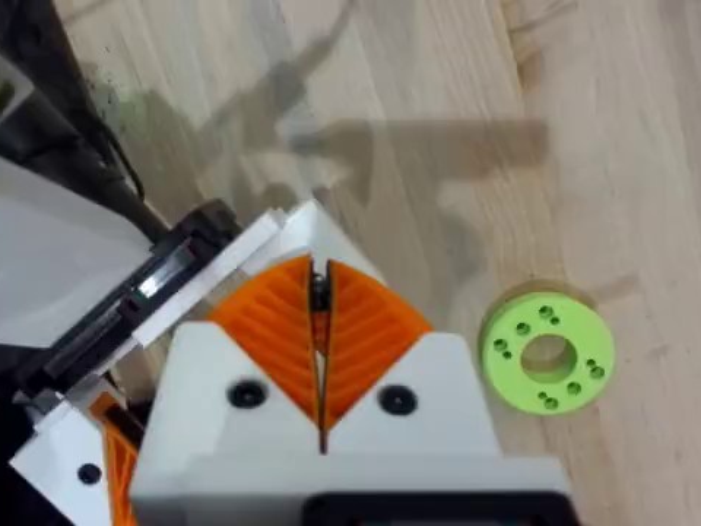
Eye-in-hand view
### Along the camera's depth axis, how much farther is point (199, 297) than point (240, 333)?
Around 5.2 cm

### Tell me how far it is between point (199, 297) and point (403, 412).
Around 10.4 cm

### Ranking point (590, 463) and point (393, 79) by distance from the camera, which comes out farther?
Point (590, 463)

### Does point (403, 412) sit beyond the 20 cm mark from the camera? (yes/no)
No

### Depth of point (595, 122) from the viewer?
Around 36.5 cm

